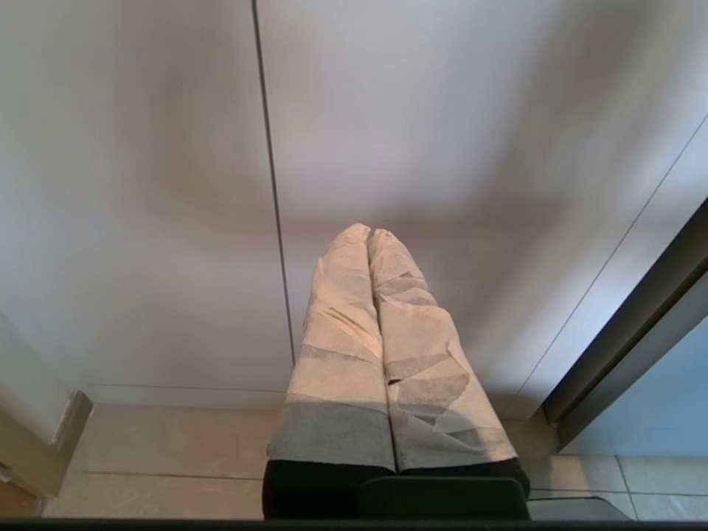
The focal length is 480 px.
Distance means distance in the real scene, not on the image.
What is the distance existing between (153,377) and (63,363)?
165mm

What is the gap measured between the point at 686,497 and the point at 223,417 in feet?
3.267

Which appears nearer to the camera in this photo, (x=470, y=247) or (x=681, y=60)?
(x=681, y=60)

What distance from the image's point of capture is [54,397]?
87.9 cm

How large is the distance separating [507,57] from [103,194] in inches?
18.06

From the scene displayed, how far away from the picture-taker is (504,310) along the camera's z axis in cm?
76.9

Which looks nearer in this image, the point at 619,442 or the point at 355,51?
the point at 355,51

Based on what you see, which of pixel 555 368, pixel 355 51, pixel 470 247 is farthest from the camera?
pixel 555 368

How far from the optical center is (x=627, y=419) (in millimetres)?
909

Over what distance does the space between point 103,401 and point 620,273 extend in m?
1.002

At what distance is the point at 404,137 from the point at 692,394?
70.3 centimetres

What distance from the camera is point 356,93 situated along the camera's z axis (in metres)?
0.467

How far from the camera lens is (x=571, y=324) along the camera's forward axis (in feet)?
2.636

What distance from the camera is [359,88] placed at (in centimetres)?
46.2

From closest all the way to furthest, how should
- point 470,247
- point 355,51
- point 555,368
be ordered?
point 355,51
point 470,247
point 555,368

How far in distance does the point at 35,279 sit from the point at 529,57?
687 millimetres

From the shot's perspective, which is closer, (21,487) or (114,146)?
(114,146)

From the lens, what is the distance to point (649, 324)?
0.760m

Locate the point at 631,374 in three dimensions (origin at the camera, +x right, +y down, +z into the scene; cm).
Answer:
(45.1, 17.8, 79.6)

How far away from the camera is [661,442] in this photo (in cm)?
101.5

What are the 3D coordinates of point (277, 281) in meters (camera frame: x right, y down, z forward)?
(-0.113, 0.023, 0.690)

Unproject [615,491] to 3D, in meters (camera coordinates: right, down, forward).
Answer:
(0.550, 0.478, 1.023)

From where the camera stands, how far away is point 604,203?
59.6 cm
